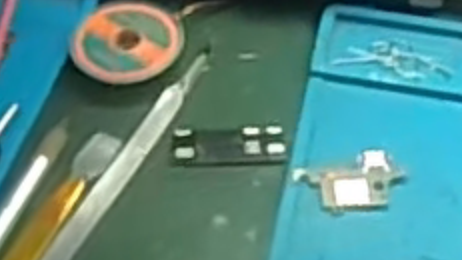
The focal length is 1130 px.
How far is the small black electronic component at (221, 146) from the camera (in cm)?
44.0
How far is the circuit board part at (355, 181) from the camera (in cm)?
42.3
